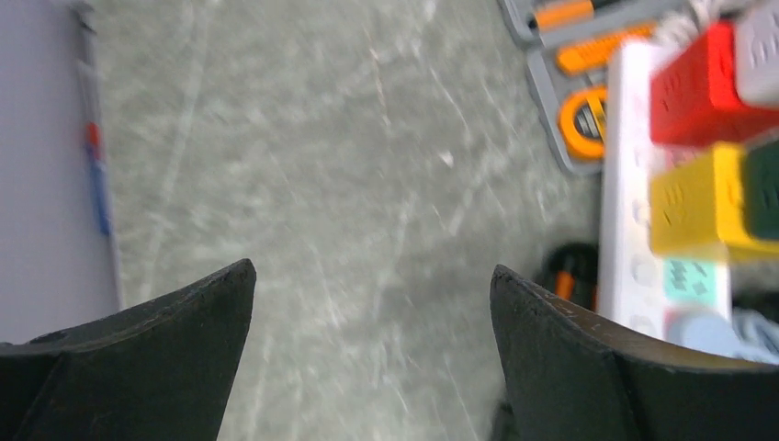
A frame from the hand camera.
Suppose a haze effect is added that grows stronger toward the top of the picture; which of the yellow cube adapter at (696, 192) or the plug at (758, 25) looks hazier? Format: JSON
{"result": "the plug"}
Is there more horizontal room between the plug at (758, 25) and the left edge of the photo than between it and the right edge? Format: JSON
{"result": "yes"}
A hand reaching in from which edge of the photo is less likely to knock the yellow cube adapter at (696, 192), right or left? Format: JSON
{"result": "left"}
